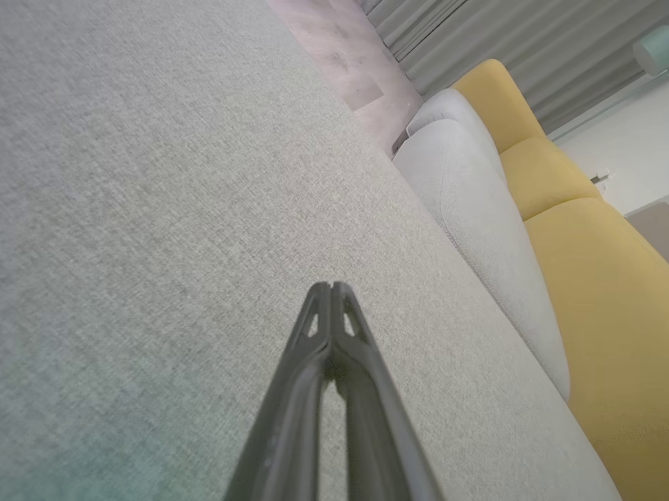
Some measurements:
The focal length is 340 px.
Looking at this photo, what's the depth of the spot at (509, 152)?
About 238 centimeters from the camera.
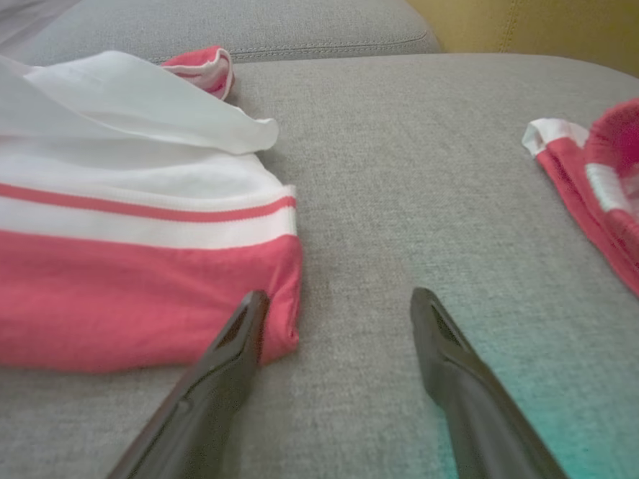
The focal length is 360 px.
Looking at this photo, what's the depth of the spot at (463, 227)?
About 12 centimeters from the camera.
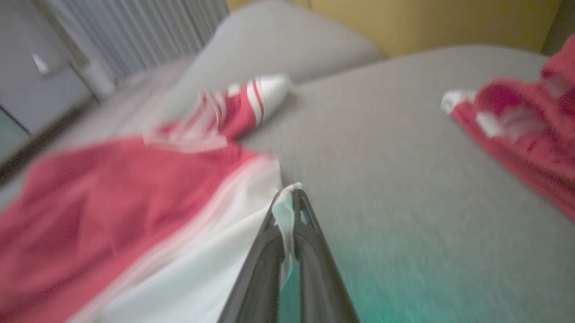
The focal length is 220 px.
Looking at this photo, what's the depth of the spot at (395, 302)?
About 10 centimeters from the camera.
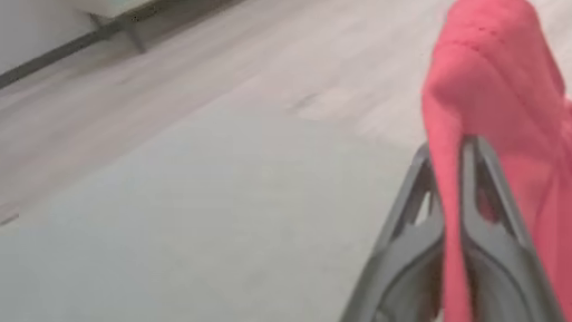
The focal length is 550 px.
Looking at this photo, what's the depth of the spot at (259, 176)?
About 41 centimeters from the camera.
